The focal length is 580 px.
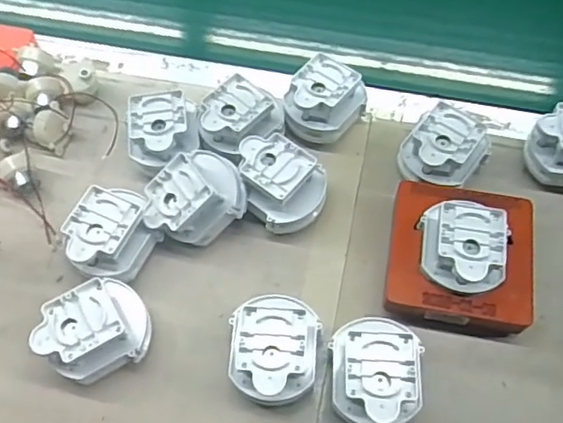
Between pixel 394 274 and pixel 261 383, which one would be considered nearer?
pixel 261 383

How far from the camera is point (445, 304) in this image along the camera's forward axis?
0.40m

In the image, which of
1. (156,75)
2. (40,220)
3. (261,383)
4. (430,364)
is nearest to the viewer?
(261,383)

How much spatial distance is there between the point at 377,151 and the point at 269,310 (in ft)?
0.59

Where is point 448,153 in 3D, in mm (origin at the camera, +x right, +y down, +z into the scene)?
(124, -43, 428)

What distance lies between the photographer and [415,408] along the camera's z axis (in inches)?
14.44

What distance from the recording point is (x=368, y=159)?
48.2 cm

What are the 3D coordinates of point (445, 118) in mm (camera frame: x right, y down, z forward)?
(125, -71, 442)

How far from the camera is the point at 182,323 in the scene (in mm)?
426

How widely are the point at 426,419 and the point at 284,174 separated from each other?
196mm

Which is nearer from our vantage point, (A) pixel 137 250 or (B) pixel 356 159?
(A) pixel 137 250

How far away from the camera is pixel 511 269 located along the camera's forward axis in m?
0.40

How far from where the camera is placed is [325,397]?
0.39 meters

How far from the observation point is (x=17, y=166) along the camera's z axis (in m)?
0.46

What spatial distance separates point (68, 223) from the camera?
0.41 metres

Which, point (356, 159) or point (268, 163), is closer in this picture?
point (268, 163)

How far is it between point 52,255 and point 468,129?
0.33m

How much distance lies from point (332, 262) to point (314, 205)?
0.04 meters

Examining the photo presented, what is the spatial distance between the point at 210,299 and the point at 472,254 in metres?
0.19

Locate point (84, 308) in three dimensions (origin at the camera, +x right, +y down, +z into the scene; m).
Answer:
(-0.131, 0.064, 0.384)

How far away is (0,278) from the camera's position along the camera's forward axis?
1.456 ft

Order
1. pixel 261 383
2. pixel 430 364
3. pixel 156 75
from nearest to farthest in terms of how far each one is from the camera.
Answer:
pixel 261 383
pixel 430 364
pixel 156 75

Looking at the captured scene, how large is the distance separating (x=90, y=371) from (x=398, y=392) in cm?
20.1
